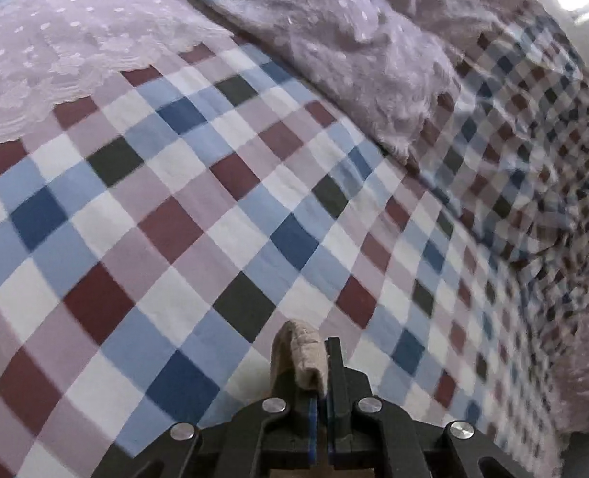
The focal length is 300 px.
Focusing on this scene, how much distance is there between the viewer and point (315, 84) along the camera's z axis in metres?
0.222

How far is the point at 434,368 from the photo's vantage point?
0.563ft

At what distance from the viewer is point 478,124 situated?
271mm

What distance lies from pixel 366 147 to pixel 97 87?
0.667 ft

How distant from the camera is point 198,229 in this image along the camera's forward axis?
0.437 ft

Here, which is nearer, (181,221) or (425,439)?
(425,439)

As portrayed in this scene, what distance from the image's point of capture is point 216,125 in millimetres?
162

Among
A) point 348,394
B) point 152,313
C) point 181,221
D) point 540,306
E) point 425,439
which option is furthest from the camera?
point 540,306

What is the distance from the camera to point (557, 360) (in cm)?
35.4

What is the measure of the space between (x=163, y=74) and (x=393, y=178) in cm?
19.6

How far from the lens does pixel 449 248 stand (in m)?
0.245

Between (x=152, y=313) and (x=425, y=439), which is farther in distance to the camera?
(x=152, y=313)

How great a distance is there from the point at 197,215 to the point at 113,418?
9.7 cm

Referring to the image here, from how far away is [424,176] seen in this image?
0.260m

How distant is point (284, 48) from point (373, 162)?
12.4cm

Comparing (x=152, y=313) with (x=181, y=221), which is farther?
(x=181, y=221)

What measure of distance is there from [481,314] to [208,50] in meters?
0.329

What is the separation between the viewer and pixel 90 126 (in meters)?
0.120

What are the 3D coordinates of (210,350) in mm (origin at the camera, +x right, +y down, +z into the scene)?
(-36, 46, 114)

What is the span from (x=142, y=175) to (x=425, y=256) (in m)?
0.205

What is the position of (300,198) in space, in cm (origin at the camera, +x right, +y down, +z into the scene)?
(0.3, -2.4, 17.4)

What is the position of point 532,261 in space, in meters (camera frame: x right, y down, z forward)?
(0.346, 0.023, 0.327)

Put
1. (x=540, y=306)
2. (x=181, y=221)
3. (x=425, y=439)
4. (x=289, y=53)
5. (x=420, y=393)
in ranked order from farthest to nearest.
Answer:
1. (x=540, y=306)
2. (x=289, y=53)
3. (x=420, y=393)
4. (x=181, y=221)
5. (x=425, y=439)
